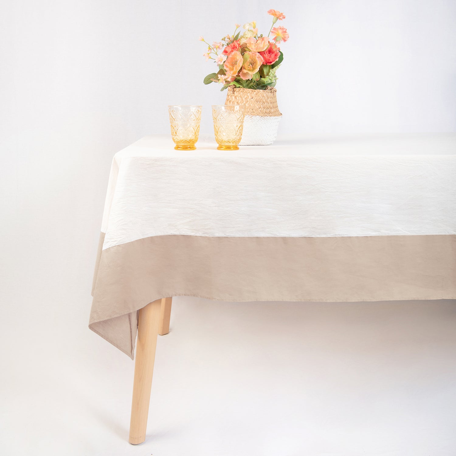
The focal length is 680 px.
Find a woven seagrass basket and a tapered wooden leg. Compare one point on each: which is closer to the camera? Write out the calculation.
Woven seagrass basket: at (257, 114), depth ≈ 192.9 cm
Tapered wooden leg: at (144, 370), depth ≈ 169.3 cm
Comparison: 169.3 < 192.9
Closer to the camera: tapered wooden leg
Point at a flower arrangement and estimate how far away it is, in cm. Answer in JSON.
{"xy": [247, 56], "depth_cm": 184.5}
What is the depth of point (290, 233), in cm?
167.3
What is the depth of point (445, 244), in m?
1.697
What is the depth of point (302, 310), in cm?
246.7
